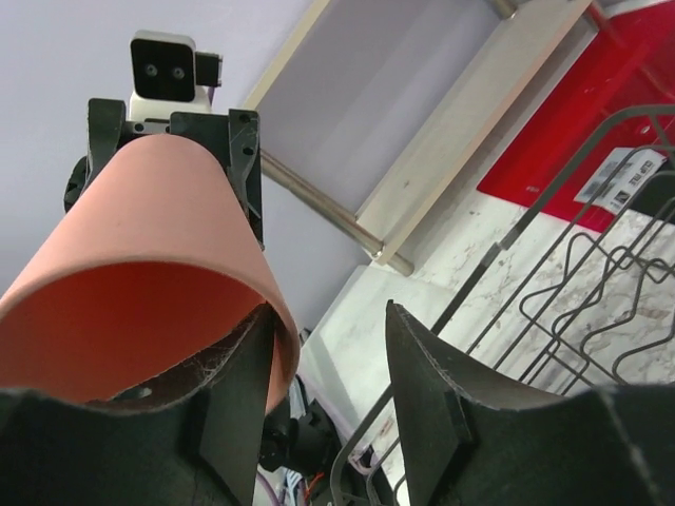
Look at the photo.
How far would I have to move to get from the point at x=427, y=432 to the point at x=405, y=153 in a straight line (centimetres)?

around 72.4cm

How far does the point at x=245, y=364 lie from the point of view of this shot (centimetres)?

around 10.0cm

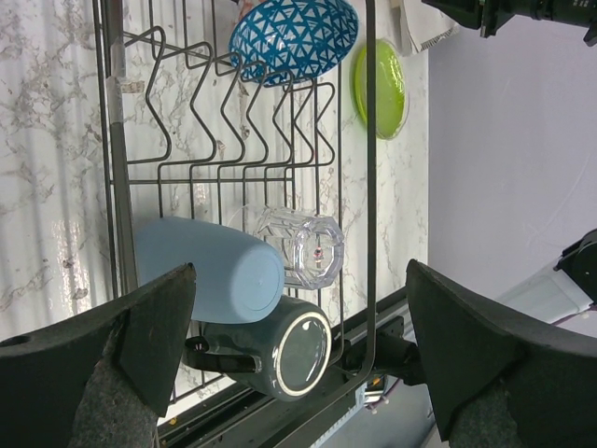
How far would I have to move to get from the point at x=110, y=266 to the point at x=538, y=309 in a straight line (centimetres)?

around 46.3cm

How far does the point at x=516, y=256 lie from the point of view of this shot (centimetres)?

around 74.5cm

